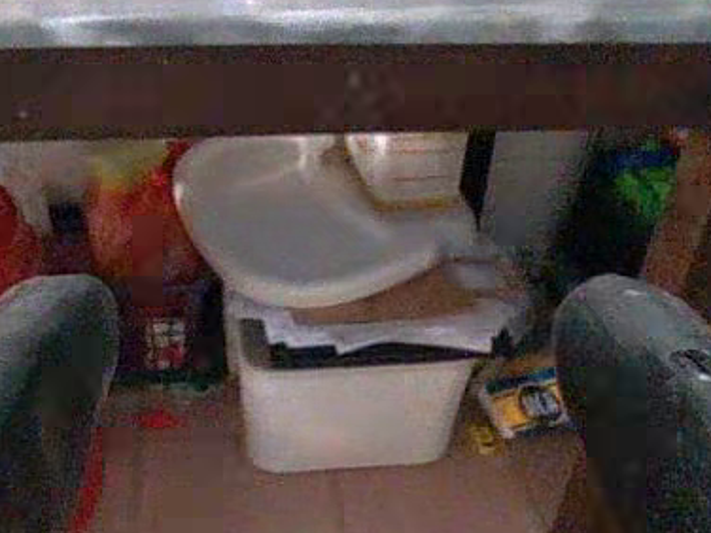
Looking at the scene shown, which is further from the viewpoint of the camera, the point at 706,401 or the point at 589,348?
the point at 589,348

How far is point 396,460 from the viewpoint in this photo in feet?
3.60

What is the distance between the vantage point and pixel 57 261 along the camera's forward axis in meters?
1.08

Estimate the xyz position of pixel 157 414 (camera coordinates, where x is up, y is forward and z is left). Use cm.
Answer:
(-22.3, 113.2, 29.7)

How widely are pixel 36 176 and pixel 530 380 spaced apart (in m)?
0.76

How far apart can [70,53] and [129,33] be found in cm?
4.5

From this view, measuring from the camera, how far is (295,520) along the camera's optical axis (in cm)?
100.8

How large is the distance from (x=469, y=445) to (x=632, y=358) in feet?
3.60

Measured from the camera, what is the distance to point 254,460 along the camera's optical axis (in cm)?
106.5

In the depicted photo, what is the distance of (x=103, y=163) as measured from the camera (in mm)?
1045

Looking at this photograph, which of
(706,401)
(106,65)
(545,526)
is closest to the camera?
(706,401)

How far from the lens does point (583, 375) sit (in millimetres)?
95

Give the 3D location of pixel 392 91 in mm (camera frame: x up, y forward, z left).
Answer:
(127, 562, -26)

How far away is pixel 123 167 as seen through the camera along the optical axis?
1.05 meters

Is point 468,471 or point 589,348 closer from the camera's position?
point 589,348

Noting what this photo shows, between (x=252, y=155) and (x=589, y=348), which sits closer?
(x=589, y=348)

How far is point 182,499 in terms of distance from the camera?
3.328ft

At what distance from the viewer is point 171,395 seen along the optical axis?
1.17 m

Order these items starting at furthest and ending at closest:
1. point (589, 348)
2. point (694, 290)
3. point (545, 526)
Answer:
point (545, 526), point (694, 290), point (589, 348)

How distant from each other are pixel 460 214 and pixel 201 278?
0.40 meters

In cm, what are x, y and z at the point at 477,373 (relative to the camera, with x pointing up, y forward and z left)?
(-15.6, 113.9, -17.6)

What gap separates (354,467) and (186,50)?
2.425 ft

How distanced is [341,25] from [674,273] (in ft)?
1.35
